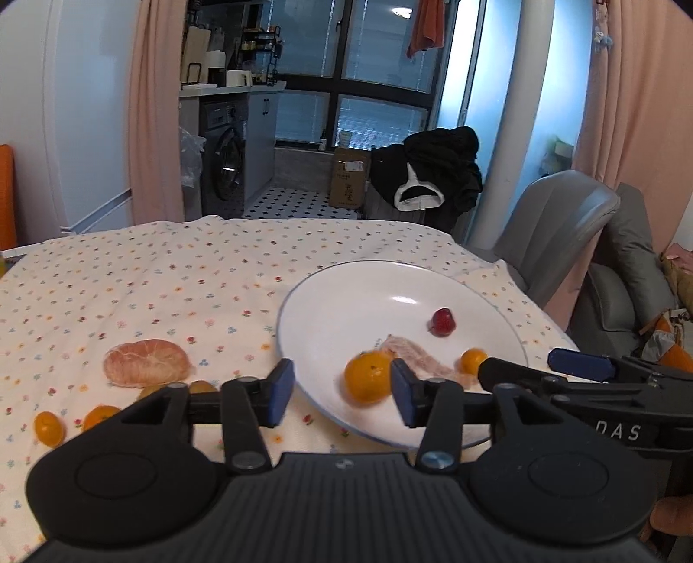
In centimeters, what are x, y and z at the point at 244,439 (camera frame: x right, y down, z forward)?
(-2.3, 3.4, 6.6)

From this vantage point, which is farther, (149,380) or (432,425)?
(149,380)

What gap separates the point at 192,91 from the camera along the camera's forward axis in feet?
3.710

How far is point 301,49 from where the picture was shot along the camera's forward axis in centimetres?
212.7

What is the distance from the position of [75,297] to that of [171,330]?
5.70 inches

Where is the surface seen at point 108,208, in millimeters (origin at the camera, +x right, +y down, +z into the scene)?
(-768, -263, 823)

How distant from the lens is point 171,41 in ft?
2.473

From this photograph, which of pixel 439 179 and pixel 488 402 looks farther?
pixel 439 179

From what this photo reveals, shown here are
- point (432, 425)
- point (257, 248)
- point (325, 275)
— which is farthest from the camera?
point (257, 248)

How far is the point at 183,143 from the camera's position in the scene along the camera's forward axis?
115.3 centimetres

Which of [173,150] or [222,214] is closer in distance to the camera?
[173,150]

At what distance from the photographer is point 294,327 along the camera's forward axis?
9.58 inches

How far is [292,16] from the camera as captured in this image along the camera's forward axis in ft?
6.438

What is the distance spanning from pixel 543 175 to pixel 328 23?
216.3cm

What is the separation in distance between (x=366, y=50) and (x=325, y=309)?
264.7cm

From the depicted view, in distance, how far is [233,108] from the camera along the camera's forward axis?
1535 millimetres

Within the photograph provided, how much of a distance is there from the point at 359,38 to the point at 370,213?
188.0 centimetres

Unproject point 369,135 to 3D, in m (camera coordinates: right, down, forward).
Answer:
(0.224, -1.308, 2.513)

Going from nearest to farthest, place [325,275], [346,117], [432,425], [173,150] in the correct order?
[432,425]
[325,275]
[173,150]
[346,117]

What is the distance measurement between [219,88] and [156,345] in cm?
155.5

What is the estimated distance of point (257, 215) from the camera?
7.160 feet

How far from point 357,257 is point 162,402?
0.341 m

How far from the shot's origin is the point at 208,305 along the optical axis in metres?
0.289
